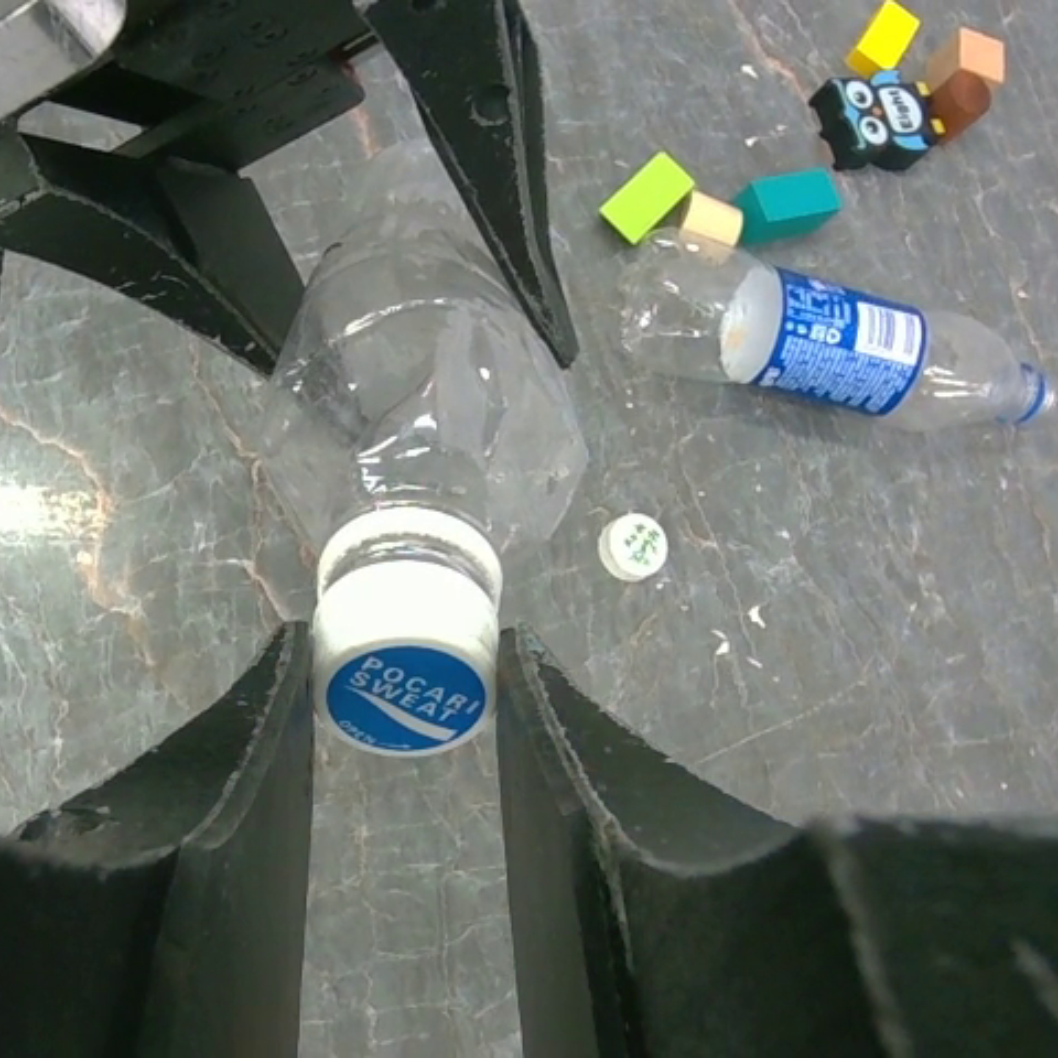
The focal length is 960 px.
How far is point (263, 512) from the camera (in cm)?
40.8
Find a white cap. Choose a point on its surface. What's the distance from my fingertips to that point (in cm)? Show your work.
Where the fingertips would meet: pixel (410, 639), depth ≈ 15.0 cm
White cap: pixel (408, 611), depth ≈ 13.7 cm
Ahead = object depth − fingertip depth = 13.7 − 15.0 = -1.3 cm
Right of the fingertips ≈ 0.0 cm
Down from the fingertips ≈ -0.5 cm
Distance = √(ahead² + right² + down²) = √((-1.3)² + 0.0² + (-0.5)²) = 1.4 cm
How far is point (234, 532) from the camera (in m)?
0.403
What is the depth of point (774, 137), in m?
0.531
